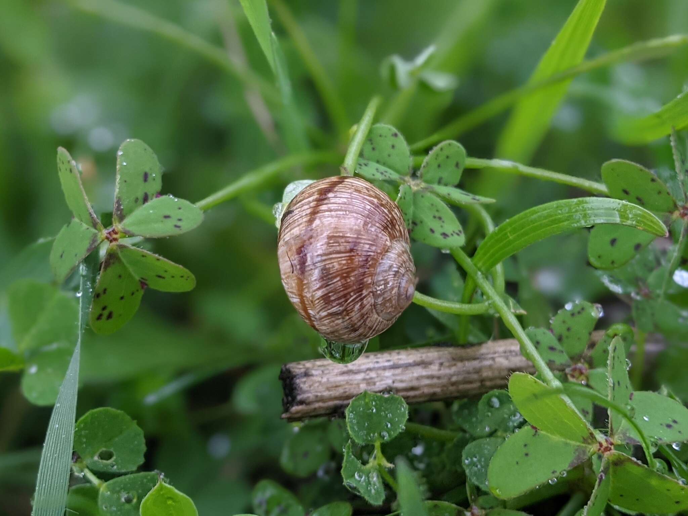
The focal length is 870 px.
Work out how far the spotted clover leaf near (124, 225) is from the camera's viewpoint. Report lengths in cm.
~11.2 centimetres
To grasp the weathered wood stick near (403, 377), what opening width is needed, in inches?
~0.3 inches
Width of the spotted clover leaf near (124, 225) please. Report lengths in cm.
~1.7 centimetres
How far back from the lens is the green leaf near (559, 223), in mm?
~108 millimetres
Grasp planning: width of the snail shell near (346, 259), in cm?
~2.0 centimetres
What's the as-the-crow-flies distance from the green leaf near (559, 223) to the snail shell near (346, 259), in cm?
~2.8 centimetres
